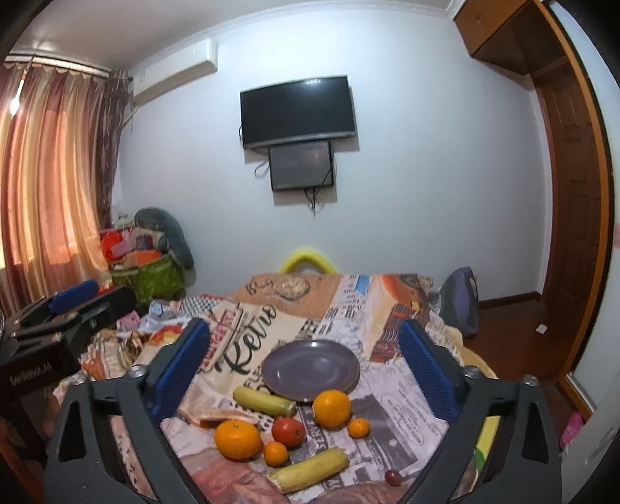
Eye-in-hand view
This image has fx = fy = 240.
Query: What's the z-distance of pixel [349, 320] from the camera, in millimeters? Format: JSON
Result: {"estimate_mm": 630}
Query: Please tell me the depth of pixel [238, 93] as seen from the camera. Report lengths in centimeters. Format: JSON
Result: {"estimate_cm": 138.4}
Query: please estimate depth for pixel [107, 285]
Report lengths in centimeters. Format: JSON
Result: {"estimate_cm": 89.9}
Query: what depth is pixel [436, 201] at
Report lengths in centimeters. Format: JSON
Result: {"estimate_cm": 138.0}
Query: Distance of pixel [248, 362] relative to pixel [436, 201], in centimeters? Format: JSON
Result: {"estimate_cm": 147.3}
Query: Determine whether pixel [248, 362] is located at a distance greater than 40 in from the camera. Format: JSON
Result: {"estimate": false}
